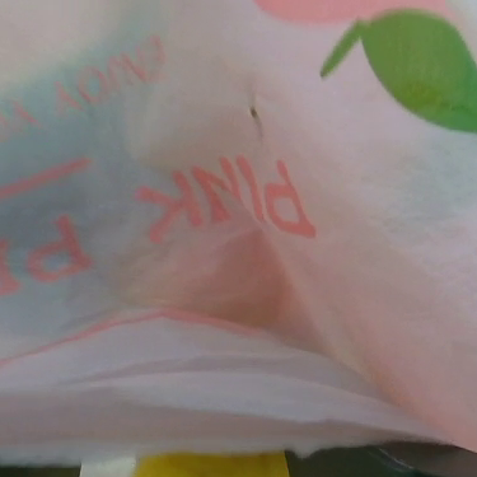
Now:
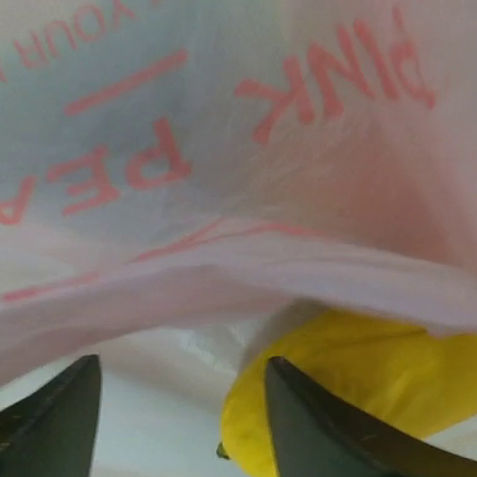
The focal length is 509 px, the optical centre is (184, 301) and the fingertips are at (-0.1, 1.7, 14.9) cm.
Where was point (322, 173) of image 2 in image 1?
[209, 262]
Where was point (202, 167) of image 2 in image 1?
[102, 261]
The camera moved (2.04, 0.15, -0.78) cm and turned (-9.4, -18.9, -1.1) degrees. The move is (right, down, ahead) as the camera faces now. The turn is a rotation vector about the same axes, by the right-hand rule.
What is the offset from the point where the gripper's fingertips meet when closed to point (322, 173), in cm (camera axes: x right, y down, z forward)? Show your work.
In image 1: (209, 262)
Lens distortion: small
Without the rotation = (209, 262) rotated by (9.4, 18.9, 1.1) degrees = (392, 171)
Disparity in x = 392 - 322 = 70 px
Pixels from centre = 392 - 184 = 208 px
Depth = (focal length × move right - pixels from centre × move ahead) / disparity = (509 × 2.04 - 208 × (-0.78)) / 70 = (1038.36 - (-162.24)) / 70 = 1200.6 / 70 = 17.2 cm
Right of the camera = (x - centre x) × depth / focal length = (322 - 184) × 17.2 / 509 = 4.7 cm
Down from the camera = (y - centre y) × depth / focal length = (173 - 301) × 17.2 / 509 = -4.3 cm
From the fingertips = (right, down, depth) - fingertips = (4.7, -4.3, 17.2) - (-0.1, 1.7, 14.9) = (4.8, -6.0, 2.3) cm
Would the fingertips close on that exact spot? no
